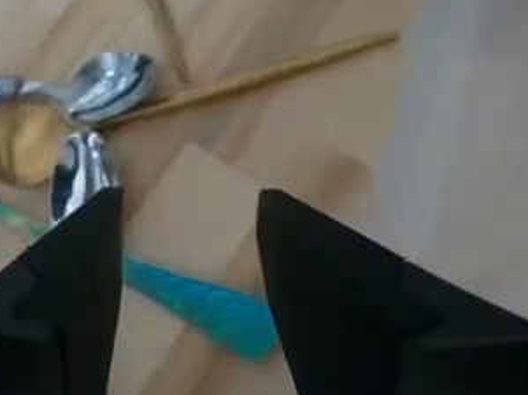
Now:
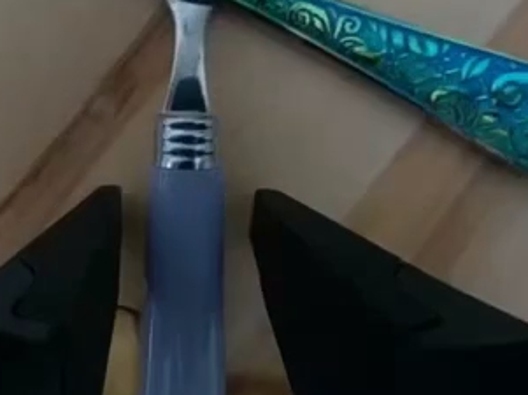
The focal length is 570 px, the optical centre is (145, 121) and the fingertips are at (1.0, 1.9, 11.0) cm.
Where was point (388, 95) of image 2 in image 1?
[166, 308]
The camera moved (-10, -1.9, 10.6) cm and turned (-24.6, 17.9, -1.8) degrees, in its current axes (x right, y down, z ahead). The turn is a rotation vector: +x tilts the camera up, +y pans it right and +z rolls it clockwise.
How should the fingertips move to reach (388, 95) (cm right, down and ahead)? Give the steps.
Same point in image 1: (166, 308)
Lens distortion: small
Corrected for the turn = (166, 308) rotated by (24.6, -17.9, 1.8) degrees = (-18, 55)
Parallax in x = -18 - 388 = -406 px
Pixels from centre = -18 - 145 = -163 px
Depth = (focal length · move right - pixels from centre · move ahead) / parallax = (570 · (-10) - (-163) · 10.6) / (-406) = (-5700 - (-1727.8)) / (-406) = -3972.2 / (-406) = 9.8 cm
Right of the camera = (x - centre x) · depth / focal length = (388 - 145) · 9.8 / 570 = 4.2 cm
Down from the camera = (y - centre y) · depth / focal length = (95 - 121) · 9.8 / 570 = -0.4 cm
Offset = (right, down, depth) - fingertips = (4.2, -0.4, 9.8) - (1.0, 1.9, 11.0) = (3.2, -2.3, -1.2) cm
Is that point where the fingertips would close? no
